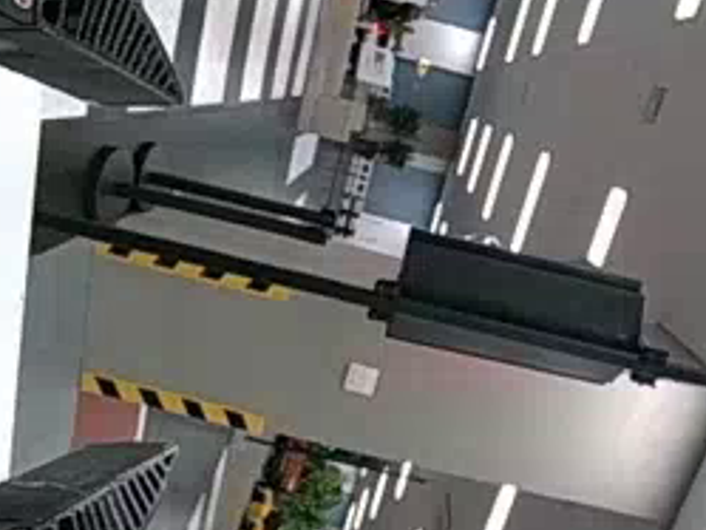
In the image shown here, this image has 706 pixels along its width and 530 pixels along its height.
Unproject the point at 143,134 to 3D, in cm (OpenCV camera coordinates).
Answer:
(-87.6, -54.8, 265.5)

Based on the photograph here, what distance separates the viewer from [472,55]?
1055.9 cm

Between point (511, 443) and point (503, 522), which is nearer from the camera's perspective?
point (511, 443)

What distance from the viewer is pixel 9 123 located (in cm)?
49.8

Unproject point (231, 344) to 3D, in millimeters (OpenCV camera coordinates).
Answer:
(-480, 318, 2481)

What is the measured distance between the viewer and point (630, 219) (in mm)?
3837

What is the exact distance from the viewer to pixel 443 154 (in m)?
10.912

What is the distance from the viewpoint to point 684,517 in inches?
99.85

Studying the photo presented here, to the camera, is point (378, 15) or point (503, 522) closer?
point (503, 522)

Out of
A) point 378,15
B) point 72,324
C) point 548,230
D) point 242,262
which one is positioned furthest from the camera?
point 378,15

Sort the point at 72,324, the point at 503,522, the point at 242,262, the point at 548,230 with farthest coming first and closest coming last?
the point at 548,230, the point at 503,522, the point at 72,324, the point at 242,262

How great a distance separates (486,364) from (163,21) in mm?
1910

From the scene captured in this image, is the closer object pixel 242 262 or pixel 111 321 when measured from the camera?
pixel 242 262

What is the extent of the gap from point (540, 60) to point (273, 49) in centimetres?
443.7

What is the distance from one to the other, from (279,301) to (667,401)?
1.637 metres

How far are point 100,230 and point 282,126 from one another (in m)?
3.949

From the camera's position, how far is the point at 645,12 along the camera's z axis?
14.612 feet

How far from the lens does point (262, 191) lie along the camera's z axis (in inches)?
207.85

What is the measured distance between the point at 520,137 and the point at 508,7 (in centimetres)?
378.1

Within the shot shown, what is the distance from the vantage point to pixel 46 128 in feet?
6.363

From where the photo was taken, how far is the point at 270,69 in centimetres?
449.7

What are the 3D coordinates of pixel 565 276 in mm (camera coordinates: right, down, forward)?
(607, 33, 1710)

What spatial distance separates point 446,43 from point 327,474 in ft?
24.040
